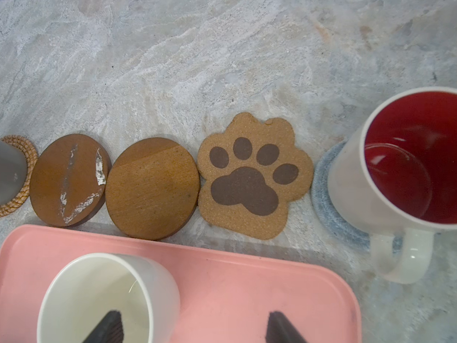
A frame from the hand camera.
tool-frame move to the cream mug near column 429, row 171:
20cm to the right / 0cm up / 13cm forward
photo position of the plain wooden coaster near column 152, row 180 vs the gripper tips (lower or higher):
higher
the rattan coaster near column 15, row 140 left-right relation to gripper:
left
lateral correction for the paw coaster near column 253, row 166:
right
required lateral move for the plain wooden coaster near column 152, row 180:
left
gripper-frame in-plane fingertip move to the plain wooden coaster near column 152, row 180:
4cm to the left / 3cm down
